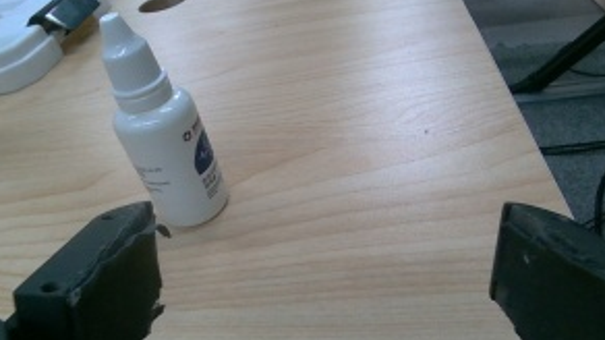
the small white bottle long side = 0.082 m
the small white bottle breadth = 0.029 m
